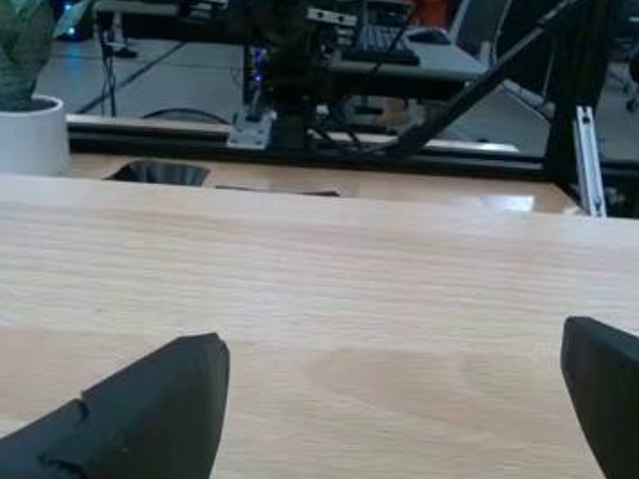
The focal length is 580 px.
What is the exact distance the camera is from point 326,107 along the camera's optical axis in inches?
31.24

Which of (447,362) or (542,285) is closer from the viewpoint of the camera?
(447,362)

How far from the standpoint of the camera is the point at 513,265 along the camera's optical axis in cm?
22.2

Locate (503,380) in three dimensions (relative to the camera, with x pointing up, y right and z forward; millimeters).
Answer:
(-39, 50, 158)

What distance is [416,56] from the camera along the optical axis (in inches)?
45.53

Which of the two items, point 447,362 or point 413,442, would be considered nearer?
point 413,442

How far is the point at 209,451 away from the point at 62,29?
2.146ft

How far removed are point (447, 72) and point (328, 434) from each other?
1098 millimetres

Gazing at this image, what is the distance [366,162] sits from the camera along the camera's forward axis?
2.533 feet

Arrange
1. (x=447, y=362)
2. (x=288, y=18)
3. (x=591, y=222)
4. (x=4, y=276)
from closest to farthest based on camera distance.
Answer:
(x=447, y=362)
(x=4, y=276)
(x=591, y=222)
(x=288, y=18)

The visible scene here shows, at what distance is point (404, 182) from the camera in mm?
746

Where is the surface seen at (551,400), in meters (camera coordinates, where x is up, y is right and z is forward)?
(-0.042, 0.061, 0.151)

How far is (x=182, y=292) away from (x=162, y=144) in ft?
2.01

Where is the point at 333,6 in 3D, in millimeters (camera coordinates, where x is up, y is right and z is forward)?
(227, 14, 565)

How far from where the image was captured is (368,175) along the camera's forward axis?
75.7 cm

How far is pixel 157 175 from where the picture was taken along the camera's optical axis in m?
0.70

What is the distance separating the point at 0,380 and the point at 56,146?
59.4 cm

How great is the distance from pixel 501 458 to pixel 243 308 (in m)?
0.09

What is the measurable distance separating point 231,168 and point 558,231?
54.6cm

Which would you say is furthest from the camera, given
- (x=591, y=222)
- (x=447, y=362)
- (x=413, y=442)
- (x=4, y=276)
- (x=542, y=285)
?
(x=591, y=222)

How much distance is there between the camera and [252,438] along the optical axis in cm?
13.3

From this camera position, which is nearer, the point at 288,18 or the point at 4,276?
the point at 4,276

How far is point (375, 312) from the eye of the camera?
185 millimetres
